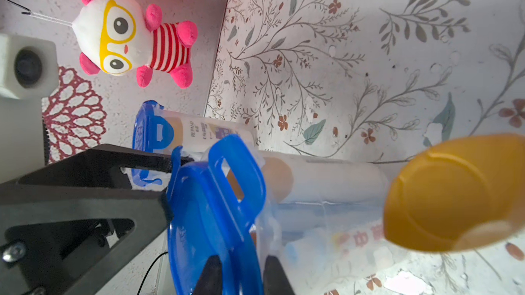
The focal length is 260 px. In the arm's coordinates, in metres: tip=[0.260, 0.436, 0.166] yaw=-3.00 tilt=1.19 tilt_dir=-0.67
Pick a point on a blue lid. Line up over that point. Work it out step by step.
Blue lid: at (223, 227)
Spot straight below the gripper: (243, 272)
Offset right in the image: about -0.003 m
Offset up in the image: about 0.015 m
Image right, in the arm's axes = (cos(yaw), sin(yaw)) = (cos(-3.00), sin(-3.00)) = (-0.990, -0.141)
Image up, in the arm's axes = (-sin(yaw), cos(yaw)) = (0.141, -0.990)
Move = offset right * image right + offset up * image up = -0.003 * (-0.990, -0.141) + 0.015 * (0.141, -0.990) = (0.005, -0.014) m
Target = tip + move = (0.260, 0.436) + (0.005, -0.014) = (0.265, 0.422) m
Distance to move = sqrt(0.005^2 + (-0.014)^2) = 0.015 m
Lined up to begin with (within 0.02 m)? 0.015 < 0.02, so yes
